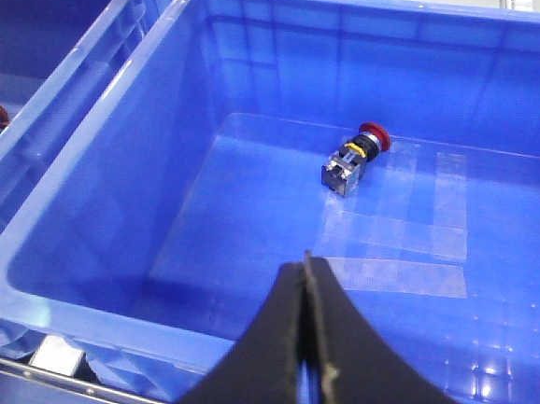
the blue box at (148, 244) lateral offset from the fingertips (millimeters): 134 left
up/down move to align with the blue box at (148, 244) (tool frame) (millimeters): 132 down
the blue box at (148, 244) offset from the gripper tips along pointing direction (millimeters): 255
